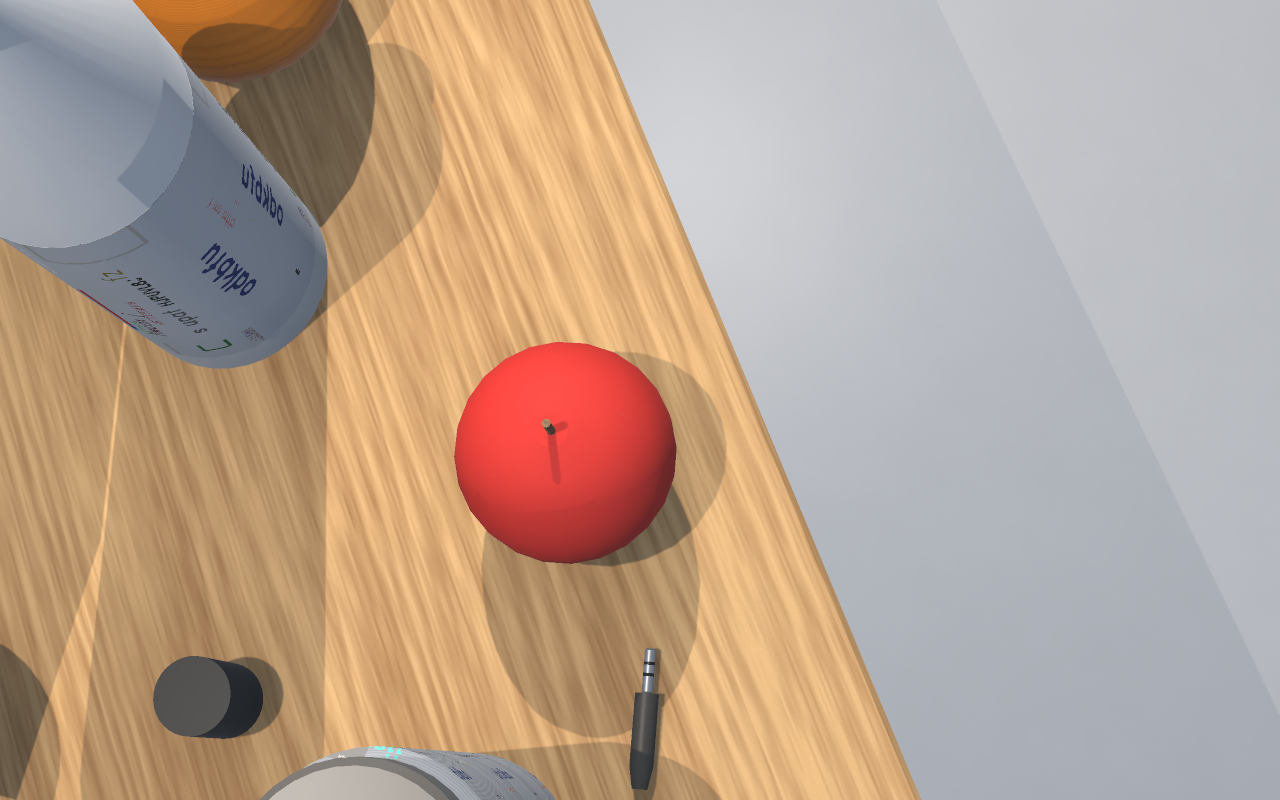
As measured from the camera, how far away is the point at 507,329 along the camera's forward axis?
532 mm

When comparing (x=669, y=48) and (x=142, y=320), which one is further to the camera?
(x=669, y=48)

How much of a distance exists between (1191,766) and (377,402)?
3.184ft

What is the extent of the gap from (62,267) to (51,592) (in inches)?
5.57

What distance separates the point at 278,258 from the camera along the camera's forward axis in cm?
49.5

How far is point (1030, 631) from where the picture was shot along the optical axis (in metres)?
1.318

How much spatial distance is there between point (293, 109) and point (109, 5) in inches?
6.46

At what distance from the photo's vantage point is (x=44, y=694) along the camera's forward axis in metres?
0.517

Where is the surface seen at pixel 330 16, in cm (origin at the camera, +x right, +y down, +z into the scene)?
(-10.4, -12.9, 53.1)

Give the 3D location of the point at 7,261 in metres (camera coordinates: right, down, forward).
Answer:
(-0.222, -0.049, 0.554)

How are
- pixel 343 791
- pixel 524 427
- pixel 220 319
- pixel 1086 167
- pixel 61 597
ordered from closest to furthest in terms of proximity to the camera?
1. pixel 343 791
2. pixel 524 427
3. pixel 220 319
4. pixel 61 597
5. pixel 1086 167

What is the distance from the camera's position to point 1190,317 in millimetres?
1367

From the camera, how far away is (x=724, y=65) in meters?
1.460

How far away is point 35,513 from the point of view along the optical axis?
1.744 feet

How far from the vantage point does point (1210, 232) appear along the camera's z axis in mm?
1383

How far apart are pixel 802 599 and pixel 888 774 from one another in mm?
60

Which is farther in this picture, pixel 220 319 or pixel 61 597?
pixel 61 597
